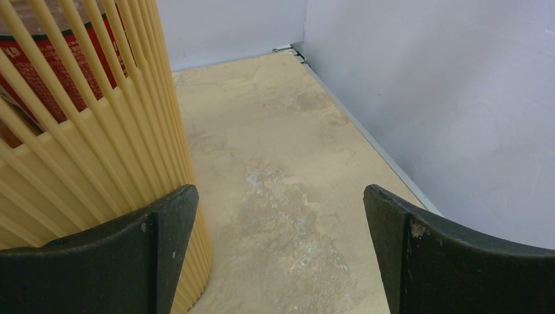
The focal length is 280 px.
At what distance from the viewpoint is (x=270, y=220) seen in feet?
0.912

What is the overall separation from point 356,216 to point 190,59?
15.06 inches

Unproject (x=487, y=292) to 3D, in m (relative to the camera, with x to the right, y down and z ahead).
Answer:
(0.045, 0.029, 0.062)

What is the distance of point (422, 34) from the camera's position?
0.303 m

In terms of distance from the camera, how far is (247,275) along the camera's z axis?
24.2 centimetres

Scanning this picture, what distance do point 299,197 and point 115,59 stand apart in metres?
0.235

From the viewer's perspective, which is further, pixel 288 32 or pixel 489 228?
pixel 288 32

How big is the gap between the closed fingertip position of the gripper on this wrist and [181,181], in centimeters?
5.1

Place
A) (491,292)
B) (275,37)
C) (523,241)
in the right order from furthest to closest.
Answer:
(275,37) > (523,241) > (491,292)

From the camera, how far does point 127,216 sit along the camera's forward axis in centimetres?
10.0

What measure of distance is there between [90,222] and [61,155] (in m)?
0.026

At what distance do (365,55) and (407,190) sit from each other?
0.202 m

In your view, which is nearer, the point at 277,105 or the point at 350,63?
the point at 277,105

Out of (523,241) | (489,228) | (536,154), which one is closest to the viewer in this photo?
(536,154)

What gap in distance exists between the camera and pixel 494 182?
0.272 meters

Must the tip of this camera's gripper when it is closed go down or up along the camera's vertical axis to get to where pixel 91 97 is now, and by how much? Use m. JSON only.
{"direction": "up", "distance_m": 0.034}

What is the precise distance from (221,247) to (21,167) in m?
0.206

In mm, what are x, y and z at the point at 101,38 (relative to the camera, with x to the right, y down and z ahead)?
(-51, -34, 78)

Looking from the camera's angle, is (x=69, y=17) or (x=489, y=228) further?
(x=489, y=228)

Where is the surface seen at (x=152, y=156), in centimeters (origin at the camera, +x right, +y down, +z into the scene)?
(-5.1, -0.2, 11.1)

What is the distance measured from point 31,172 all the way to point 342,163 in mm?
292

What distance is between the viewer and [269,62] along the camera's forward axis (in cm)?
48.0

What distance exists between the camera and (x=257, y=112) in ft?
1.281

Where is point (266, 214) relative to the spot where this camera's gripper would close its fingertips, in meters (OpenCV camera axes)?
(-0.015, 0.038, 0.133)

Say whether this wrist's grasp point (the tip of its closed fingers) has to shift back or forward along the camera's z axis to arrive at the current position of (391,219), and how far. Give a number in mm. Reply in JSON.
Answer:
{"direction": "back", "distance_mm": 35}

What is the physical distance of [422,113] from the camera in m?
0.332

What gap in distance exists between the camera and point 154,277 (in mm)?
101
